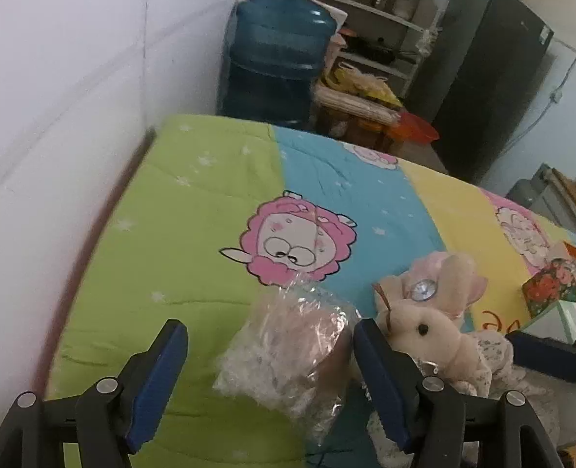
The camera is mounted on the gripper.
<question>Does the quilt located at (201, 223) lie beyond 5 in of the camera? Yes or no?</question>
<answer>Yes.</answer>
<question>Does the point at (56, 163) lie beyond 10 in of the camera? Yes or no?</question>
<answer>No.</answer>
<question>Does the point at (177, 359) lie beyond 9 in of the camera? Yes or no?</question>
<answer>No.</answer>
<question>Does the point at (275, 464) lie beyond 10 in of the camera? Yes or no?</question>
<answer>No.</answer>
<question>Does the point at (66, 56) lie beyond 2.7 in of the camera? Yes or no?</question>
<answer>Yes.</answer>
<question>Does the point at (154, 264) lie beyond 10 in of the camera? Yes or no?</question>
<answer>No.</answer>
